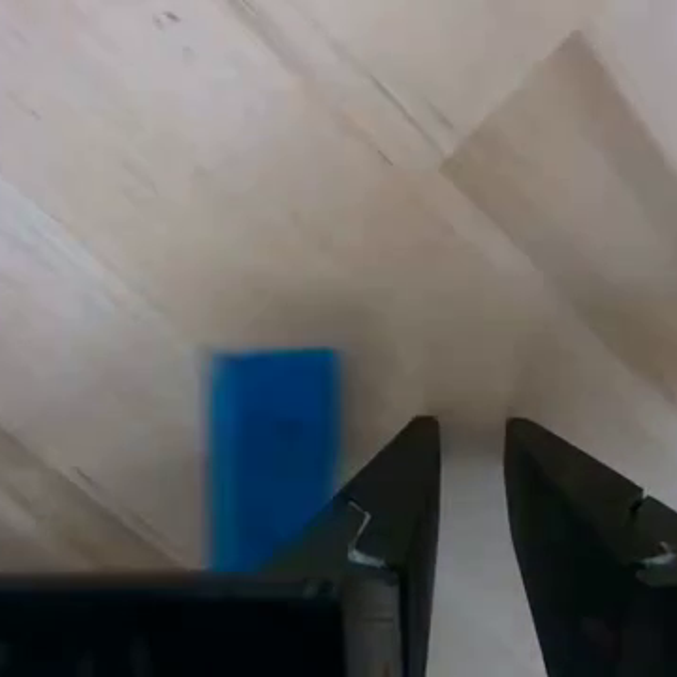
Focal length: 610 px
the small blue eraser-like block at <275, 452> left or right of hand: left
